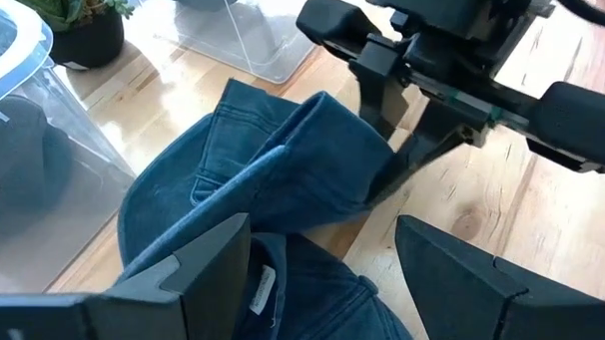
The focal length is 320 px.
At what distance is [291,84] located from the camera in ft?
1.088

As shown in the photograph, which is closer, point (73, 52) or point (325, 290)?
point (325, 290)

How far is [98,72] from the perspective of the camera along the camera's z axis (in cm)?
35.7

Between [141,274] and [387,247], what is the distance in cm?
20.7

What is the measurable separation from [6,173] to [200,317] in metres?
0.228

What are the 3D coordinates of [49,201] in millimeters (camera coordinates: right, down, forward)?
(-208, 26, 260)

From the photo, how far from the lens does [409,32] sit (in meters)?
0.177

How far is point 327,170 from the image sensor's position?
177mm

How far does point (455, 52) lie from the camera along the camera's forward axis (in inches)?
6.55

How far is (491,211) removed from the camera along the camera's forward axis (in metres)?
0.253

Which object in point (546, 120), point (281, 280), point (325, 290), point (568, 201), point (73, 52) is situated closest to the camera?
point (546, 120)

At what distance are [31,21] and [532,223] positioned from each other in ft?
1.130

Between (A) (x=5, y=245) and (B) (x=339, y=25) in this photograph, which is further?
(A) (x=5, y=245)

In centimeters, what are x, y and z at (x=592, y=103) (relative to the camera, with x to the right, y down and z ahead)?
(12.0, -2.8, 13.4)

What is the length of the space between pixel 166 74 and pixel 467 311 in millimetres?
362

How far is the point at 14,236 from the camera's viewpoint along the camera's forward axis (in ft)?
0.839

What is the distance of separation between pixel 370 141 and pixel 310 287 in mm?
104

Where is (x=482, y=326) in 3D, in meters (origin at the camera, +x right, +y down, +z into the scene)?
(0.037, 0.032, 0.066)

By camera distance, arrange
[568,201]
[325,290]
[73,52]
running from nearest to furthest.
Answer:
[325,290] → [568,201] → [73,52]

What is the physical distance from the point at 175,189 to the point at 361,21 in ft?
0.624

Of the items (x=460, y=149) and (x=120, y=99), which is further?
(x=120, y=99)

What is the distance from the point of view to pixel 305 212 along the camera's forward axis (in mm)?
187

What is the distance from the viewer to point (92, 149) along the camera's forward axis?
28.4cm
